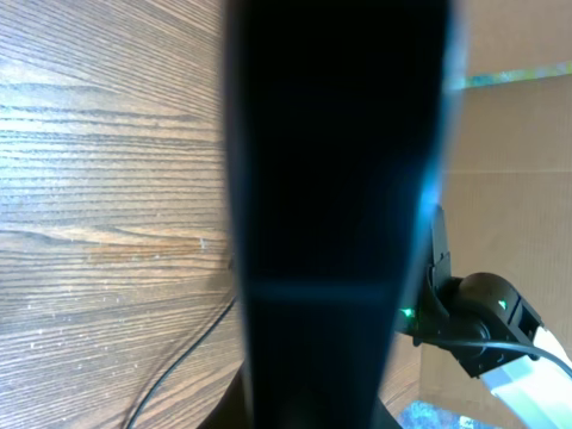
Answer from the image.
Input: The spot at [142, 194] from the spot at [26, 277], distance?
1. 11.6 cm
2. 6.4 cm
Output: 1
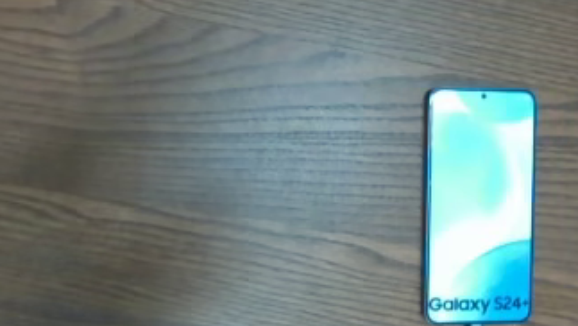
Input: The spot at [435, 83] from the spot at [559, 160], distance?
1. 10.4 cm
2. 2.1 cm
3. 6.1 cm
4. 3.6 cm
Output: 1
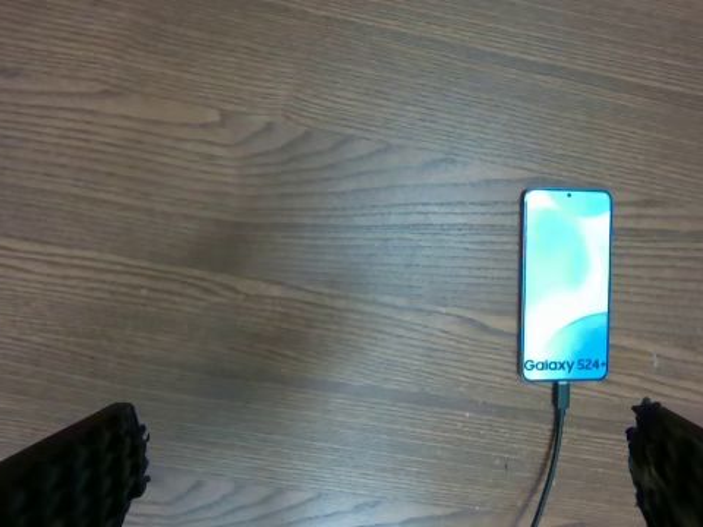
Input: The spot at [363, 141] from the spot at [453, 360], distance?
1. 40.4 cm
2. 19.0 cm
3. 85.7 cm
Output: 2
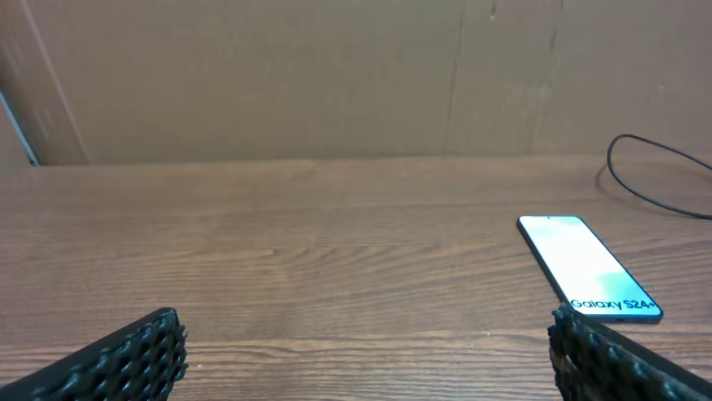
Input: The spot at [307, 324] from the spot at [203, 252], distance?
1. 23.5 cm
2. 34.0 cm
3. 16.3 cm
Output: 3
